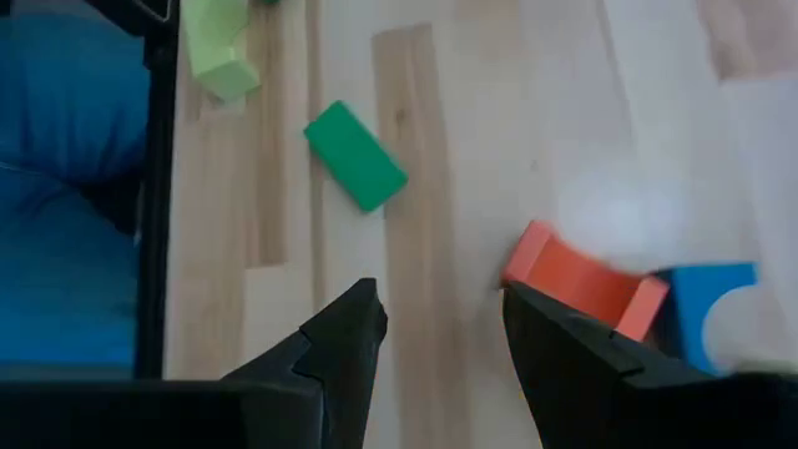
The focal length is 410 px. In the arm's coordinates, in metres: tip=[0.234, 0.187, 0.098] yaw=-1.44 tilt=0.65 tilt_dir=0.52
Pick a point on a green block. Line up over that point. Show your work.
Green block: pixel (355, 155)
Spot straight below the gripper: (480, 309)
Error right in the image: about -0.061 m
Error up in the image: about 0.081 m
Image right, in the arm's axes = (cos(yaw), sin(yaw)) = (cos(-1.44), sin(-1.44)) = (0.130, -0.991)
Image up, in the arm's axes = (-sin(yaw), cos(yaw)) = (0.991, 0.130)
Move = error right * image right + error up * image up = -0.061 * (0.130, -0.991) + 0.081 * (0.991, 0.130) = (0.072, 0.071) m
New position = tip + move = (0.234, 0.187) + (0.072, 0.071) = (0.306, 0.258) m
Length of the move = sqrt(0.072^2 + 0.071^2) = 0.101 m
Lined up before the move (within 0.02 m)? 0.101 >= 0.02, so no
